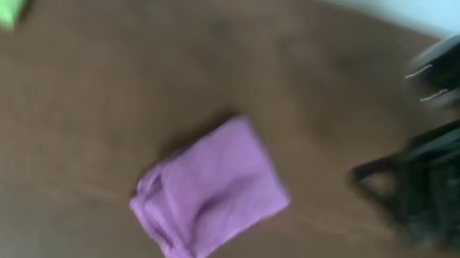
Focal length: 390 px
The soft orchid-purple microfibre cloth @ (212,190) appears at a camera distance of 41.7 cm.
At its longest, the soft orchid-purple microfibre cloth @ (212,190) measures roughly 16.0 cm.
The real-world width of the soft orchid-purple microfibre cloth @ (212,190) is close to 10.7 cm.
